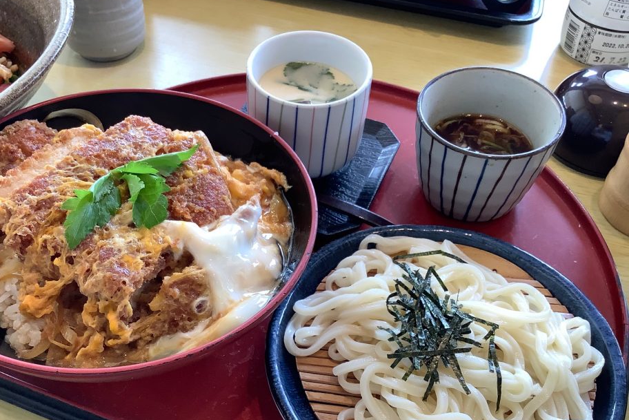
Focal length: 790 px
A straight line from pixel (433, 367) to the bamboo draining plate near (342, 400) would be 0.048 meters long.
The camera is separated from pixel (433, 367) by 0.381 meters.
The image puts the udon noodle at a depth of 0.370 meters.
